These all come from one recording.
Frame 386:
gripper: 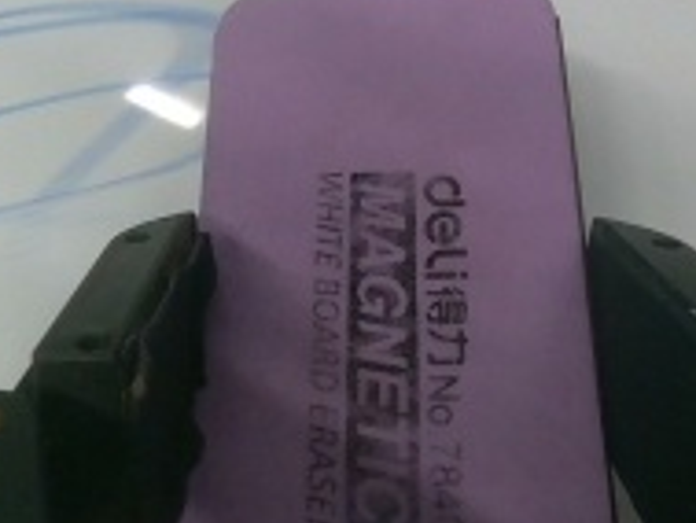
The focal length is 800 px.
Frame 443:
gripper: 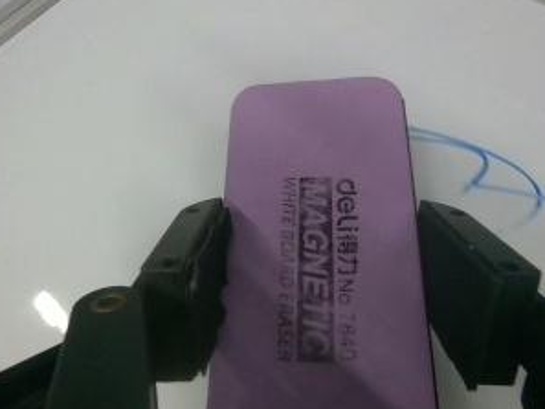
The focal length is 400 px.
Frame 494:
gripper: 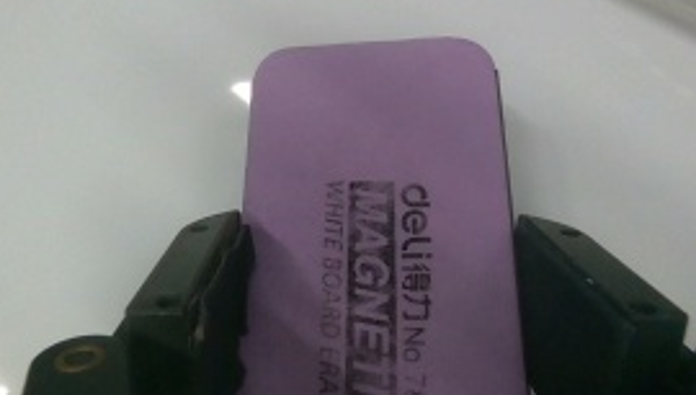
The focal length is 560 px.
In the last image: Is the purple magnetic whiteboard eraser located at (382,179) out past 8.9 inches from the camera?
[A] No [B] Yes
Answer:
[A] No
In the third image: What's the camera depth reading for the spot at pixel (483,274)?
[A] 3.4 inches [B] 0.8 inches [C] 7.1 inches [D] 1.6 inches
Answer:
[A] 3.4 inches
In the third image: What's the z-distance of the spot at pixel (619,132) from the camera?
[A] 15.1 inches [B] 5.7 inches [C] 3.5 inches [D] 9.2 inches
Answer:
[B] 5.7 inches
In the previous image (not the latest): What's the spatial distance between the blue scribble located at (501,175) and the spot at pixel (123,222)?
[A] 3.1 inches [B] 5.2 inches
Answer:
[B] 5.2 inches
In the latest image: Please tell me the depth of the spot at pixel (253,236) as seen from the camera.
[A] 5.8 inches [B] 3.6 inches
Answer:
[B] 3.6 inches
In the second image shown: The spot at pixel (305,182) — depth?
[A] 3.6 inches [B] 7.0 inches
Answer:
[A] 3.6 inches
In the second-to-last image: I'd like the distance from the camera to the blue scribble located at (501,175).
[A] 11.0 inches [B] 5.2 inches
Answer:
[B] 5.2 inches
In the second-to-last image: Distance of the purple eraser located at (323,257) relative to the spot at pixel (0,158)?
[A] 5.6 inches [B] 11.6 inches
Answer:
[A] 5.6 inches
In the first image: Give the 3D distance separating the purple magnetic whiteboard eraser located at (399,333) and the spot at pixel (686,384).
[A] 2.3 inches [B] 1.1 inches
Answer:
[B] 1.1 inches
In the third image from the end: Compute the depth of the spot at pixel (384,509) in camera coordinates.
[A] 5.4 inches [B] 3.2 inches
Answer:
[B] 3.2 inches
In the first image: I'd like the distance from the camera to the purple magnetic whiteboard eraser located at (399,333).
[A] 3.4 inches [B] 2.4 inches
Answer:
[A] 3.4 inches
